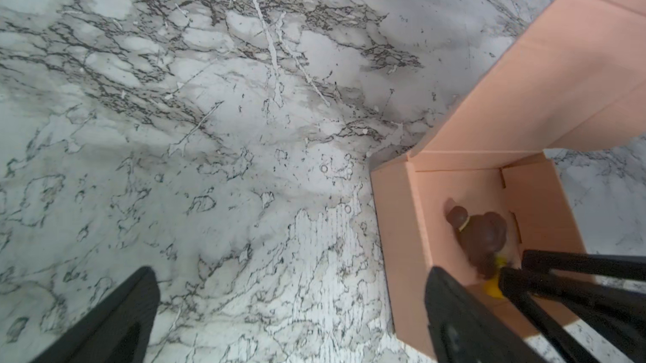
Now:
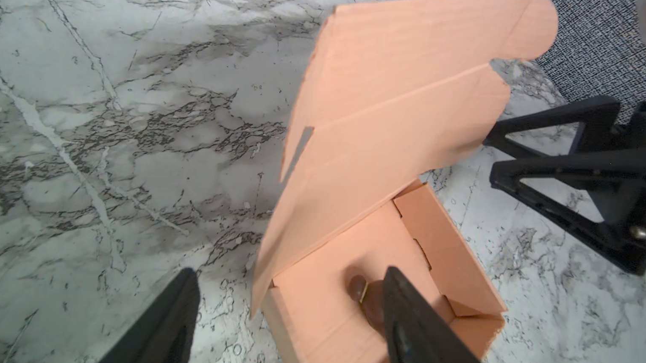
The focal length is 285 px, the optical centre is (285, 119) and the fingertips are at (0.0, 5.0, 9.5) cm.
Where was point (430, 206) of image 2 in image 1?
[547, 181]
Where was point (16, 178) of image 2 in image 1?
[223, 3]
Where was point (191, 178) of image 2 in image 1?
[339, 65]
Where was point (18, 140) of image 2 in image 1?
out of view
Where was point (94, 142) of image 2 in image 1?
[277, 3]
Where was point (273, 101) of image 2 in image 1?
[414, 37]
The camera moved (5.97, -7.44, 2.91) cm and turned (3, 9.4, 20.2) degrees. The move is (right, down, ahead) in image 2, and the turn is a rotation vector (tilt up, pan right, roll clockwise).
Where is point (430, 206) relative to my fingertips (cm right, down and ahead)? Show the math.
Match in image 1: (547, 181)
Lens distortion: small
Without the rotation = (547, 181) rotated by (-3, -9.4, -20.2) degrees = (480, 112)
Parallax in y = 112 - 206 = -94 px
Pixels from centre = 112 - 119 = -7 px
Depth = (focal length * move down - pixels from centre * move ahead) / parallax = (285 * (-7.44) - (-7) * 2.91) / (-94) = (-2120.4 - (-20.37)) / (-94) = -2100.03 / (-94) = 22.3 cm
Right of the camera: about 11.3 cm
Down from the camera: about 6.4 cm
From the fingertips = (right, down, depth) - fingertips = (11.3, 6.4, 22.3) - (0.0, 5.0, 9.5) = (11.3, 1.4, 12.8) cm
Between the fingers? no
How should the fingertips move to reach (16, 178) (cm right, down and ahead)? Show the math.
Match in image 1: (223, 3)
Lens distortion: small, but non-square pixels can throw off triangulation
Estimated depth: about 16.8 cm
Right of the camera: about -16.0 cm
Down from the camera: about 3.2 cm
From the fingertips = (right, down, depth) - fingertips = (-16.0, 3.2, 16.8) - (0.0, 5.0, 9.5) = (-16.0, -1.8, 7.3) cm
Between the fingers? no
